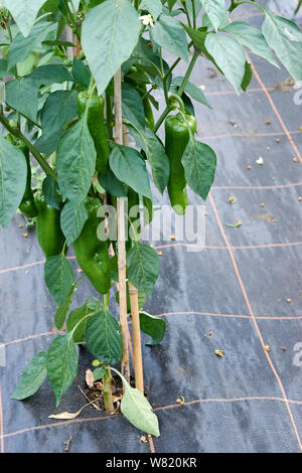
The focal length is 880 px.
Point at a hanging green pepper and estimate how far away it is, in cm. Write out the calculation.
Position in the image: (175, 157)
Edge pixels: (176, 212), (178, 114)
Size in pixels = sqrt((178 - 176)^2 + (212 - 114)^2) = 98 px
Actual size ≈ 14.3 cm
Distance from the camera = focal length * actual size / size in pixels = 880 * 14.3 / 98 = 128.4 cm
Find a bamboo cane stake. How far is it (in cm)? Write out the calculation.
Position in the image: (123, 239)
Edge pixels: (120, 69), (129, 380)
Size in pixels = sqrt((129 - 120)^2 + (380 - 69)^2) = 311 px
Actual size ≈ 49.6 cm
Distance from the camera = focal length * actual size / size in pixels = 880 * 49.6 / 311 = 140.3 cm
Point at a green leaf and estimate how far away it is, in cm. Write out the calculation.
Position in the image: (76, 162)
Edge pixels: (72, 201), (84, 116)
Size in pixels = sqrt((84 - 72)^2 + (201 - 116)^2) = 86 px
Actual size ≈ 11.3 cm
Distance from the camera = focal length * actual size / size in pixels = 880 * 11.3 / 86 = 115.6 cm
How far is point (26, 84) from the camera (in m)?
1.218
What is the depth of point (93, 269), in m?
1.369
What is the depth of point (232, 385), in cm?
167.2
